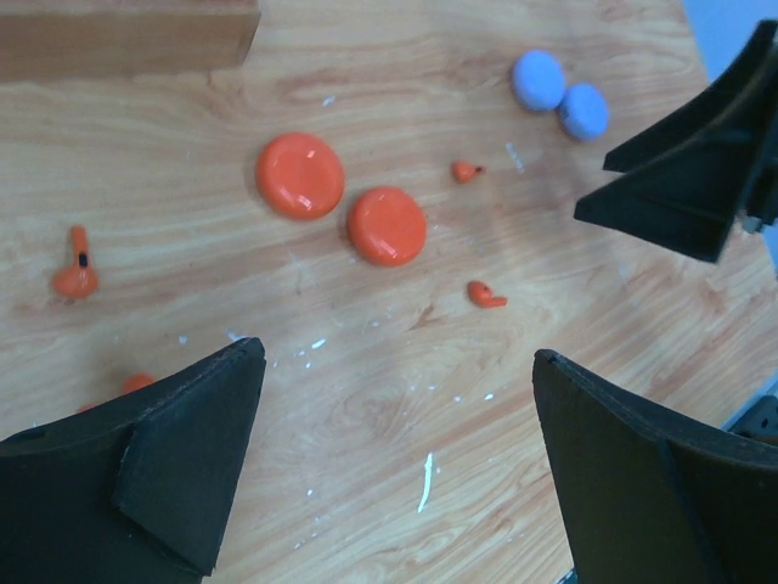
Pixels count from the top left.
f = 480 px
the earbud seen at (x=77, y=280) side relative to gripper (left/right): left
approach-axis distance from fingertips to the earbud seen at (x=77, y=280) (millimeters): 53
